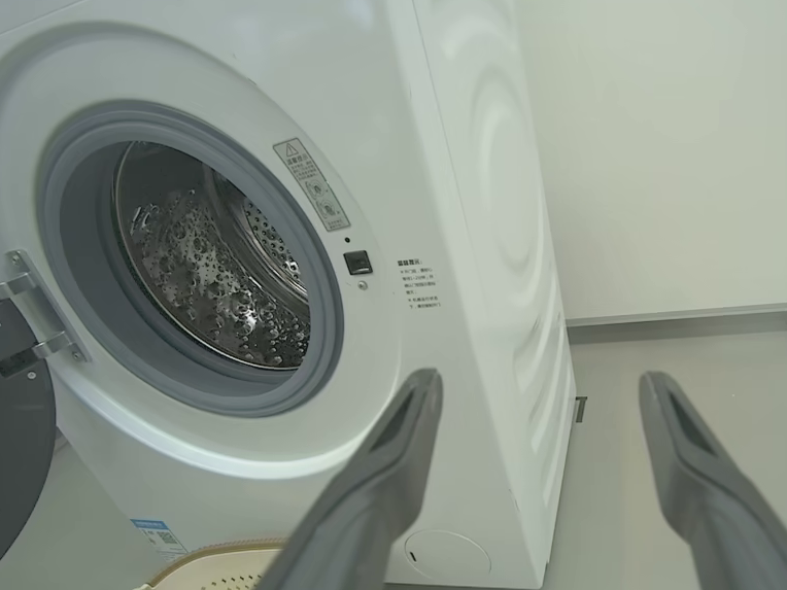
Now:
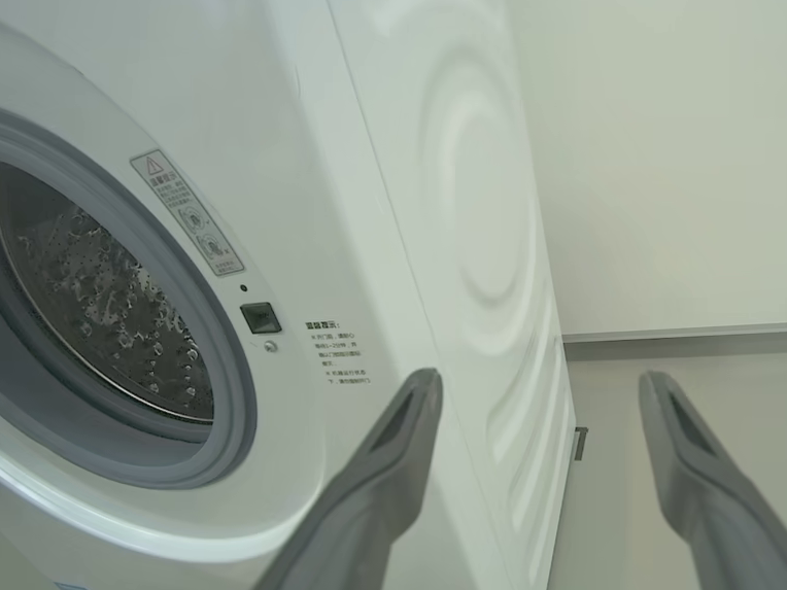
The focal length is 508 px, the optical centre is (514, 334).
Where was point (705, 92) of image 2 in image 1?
[684, 104]
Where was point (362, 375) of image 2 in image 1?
[435, 300]
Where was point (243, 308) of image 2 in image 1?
[345, 255]
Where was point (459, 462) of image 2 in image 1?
[497, 381]
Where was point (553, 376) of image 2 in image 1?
[558, 344]
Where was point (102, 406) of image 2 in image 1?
[191, 356]
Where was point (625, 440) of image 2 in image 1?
[619, 405]
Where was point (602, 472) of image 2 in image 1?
[600, 430]
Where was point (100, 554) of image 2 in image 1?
[186, 481]
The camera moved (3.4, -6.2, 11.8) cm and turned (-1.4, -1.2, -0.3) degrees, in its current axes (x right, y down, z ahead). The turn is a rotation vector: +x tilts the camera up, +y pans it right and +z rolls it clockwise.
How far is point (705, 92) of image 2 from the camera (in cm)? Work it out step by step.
Same point in image 1: (684, 104)
Lens distortion: small
Without the rotation = (684, 104) rotated by (1.4, 1.2, 0.3) degrees = (699, 88)
Parallax in x = 699 - 705 = -6 px, too small to triangulate
Estimated depth ≈ 72.0 cm
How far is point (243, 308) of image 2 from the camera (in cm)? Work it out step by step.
Same point in image 1: (345, 255)
Lens distortion: small
Without the rotation = (345, 255) rotated by (1.4, 1.2, 0.3) degrees = (357, 242)
Parallax in x = 357 - 243 = 114 px
Pixels from centre = 357 - 514 = -157 px
Depth = (focal length · move right - pixels from centre · move ahead) / parallax = (508 · 3.4 - (-157) · 11.8) / 114 = (1727.2 - (-1852.6)) / 114 = 3579.8 / 114 = 31.4 cm
